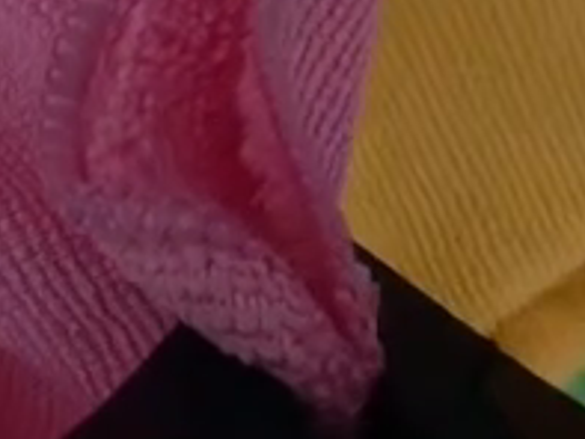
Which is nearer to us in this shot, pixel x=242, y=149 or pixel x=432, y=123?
pixel x=242, y=149

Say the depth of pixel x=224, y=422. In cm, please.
6.4 centimeters

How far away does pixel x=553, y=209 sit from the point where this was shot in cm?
15.3 centimeters

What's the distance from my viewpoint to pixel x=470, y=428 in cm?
6.5 centimeters

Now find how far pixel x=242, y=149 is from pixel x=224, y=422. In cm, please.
3.1 centimeters

